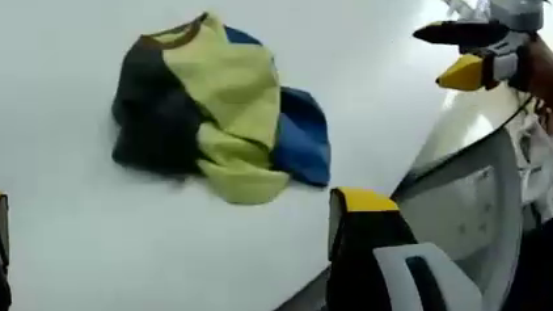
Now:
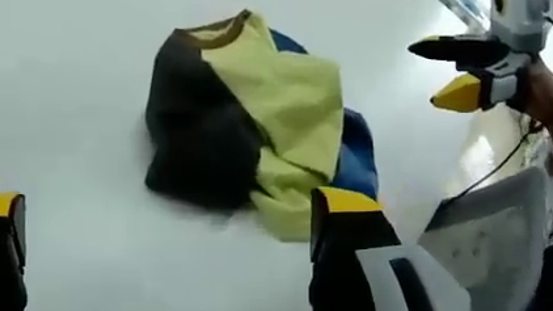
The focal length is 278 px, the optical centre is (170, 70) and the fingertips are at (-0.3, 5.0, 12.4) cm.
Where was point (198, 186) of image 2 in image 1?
[151, 158]
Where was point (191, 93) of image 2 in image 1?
[148, 86]
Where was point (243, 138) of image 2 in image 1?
[186, 116]
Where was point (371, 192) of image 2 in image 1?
[320, 161]
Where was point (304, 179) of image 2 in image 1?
[246, 148]
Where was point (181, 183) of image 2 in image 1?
[137, 155]
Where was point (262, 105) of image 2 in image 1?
[204, 89]
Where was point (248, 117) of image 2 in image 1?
[190, 99]
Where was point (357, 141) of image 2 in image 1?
[305, 117]
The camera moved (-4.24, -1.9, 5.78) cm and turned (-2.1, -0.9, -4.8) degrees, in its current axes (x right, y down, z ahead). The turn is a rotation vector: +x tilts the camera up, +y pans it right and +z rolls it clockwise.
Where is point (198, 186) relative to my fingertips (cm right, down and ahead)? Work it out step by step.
Match in image 1: (151, 158)
Lens distortion: small
With the camera's turn undone = (151, 158) rotated by (2.1, 0.9, 4.8) degrees = (149, 145)
Disparity in x = 149 − 198 = -49 px
Pixels from centre = 149 − 170 = -21 px
Depth = (focal length × move right − pixels from centre × move ahead) ÷ disparity = (278 × (-4.24) − (-21) × 5.78) ÷ (-49) = (-1178.72 − (-121.38)) ÷ (-49) = -1057.34 ÷ (-49) = 21.6 cm
Right of the camera ≈ 2.3 cm
Down from the camera ≈ 9.6 cm
Offset = (right, down, depth) − fingertips = (2.3, 9.6, 21.6) − (-0.3, 5.0, 12.4) = (2.6, 4.6, 9.2) cm
Is that point where the fingertips would close? no
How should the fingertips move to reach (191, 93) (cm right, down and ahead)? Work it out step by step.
Match in image 1: (148, 86)
Lens distortion: small
With the camera's turn undone = (148, 86) rotated by (2.1, 0.9, 4.8) degrees = (152, 74)
Disparity in x = 152 − 191 = -39 px
Pixels from centre = 152 − 170 = -18 px
Depth = (focal length × move right − pixels from centre × move ahead) ÷ disparity = (278 × (-4.24) − (-18) × 5.78) ÷ (-39) = (-1178.72 − (-104.04)) ÷ (-39) = -1074.68 ÷ (-39) = 27.6 cm
Right of the camera = (x − centre x) × depth ÷ focal length = (191 − 170) × 27.6 ÷ 278 = 2.1 cm
Down from the camera = (y − centre y) × depth ÷ focal length = (93 − 70) × 27.6 ÷ 278 = 2.3 cm
Offset = (right, down, depth) − fingertips = (2.1, 2.3, 27.6) − (-0.3, 5.0, 12.4) = (2.4, -2.7, 15.2) cm
Is that point where the fingertips would close? no
